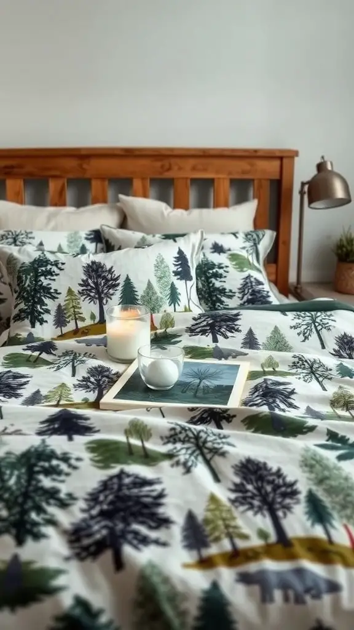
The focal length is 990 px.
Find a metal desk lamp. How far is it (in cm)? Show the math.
Position in the image: (319, 200)
Opposite edges: (295, 296), (332, 163)
Apparent size = √((332 − 295)² + (296 − 163)²) = 138 px
Real size ≈ 48.8 cm
Depth = focal length × real size / apparent size = 990 × 48.8 / 138 = 350.1 cm
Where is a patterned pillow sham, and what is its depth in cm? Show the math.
Position in the image: (217, 264)
Opposite edges: (101, 231), (268, 281)
Apparent size = √((268 − 101)² + (281 − 231)²) = 174 px
Real size ≈ 56.6 cm
Depth = focal length × real size / apparent size = 990 × 56.6 / 174 = 322.0 cm
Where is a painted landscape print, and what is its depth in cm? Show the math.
Position in the image: (187, 386)
Opposite edges: (115, 395), (235, 379)
Apparent size = √((235 − 115)² + (395 − 379)²) = 121 px
Real size ≈ 29.5 cm
Depth = focal length × real size / apparent size = 990 × 29.5 / 121 = 241.4 cm
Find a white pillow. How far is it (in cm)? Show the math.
Position in the image: (185, 218)
Opposite edges: (102, 221), (252, 219)
Apparent size = √((252 − 102)² + (221 − 219)²) = 150 px
Real size ≈ 52.9 cm
Depth = focal length × real size / apparent size = 990 × 52.9 / 150 = 349.1 cm
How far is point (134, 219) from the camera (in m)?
3.516
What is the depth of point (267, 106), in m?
3.723
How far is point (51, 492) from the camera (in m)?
1.961
